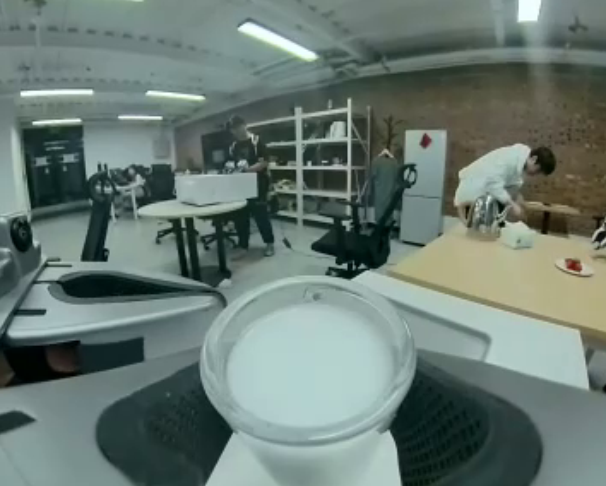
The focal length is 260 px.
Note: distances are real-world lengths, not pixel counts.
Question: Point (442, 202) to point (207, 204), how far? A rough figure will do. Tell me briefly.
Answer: About 2.7 meters, straight-line.

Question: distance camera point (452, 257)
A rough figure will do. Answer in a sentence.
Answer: Its depth is about 0.9 meters.

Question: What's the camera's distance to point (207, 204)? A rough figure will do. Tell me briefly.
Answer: 2.2 meters from the camera.

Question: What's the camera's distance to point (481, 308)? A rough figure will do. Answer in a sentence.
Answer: Its depth is about 0.6 meters.

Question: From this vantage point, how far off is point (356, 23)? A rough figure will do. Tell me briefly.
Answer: Looks like 2.5 meters.

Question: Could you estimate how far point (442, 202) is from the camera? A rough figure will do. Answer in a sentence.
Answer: I'd say 2.9 meters.

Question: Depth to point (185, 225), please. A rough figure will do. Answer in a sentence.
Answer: It's 2.1 meters away.

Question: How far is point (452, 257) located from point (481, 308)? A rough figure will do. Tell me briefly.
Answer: Straight line: 0.4 meters.

